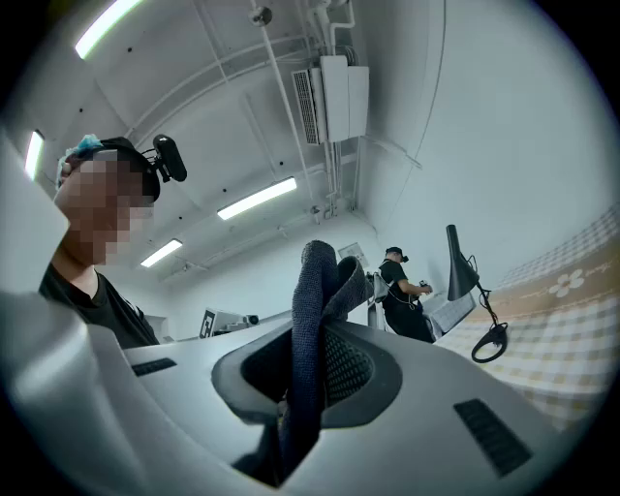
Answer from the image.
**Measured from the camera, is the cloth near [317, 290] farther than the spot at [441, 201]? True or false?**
False

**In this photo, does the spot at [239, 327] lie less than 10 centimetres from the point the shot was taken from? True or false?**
False

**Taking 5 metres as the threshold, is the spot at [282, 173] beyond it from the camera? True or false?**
False

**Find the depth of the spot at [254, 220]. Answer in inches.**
117.3 inches

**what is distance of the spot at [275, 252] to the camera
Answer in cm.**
323.2 centimetres

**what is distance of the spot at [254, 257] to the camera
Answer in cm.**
327.9 centimetres

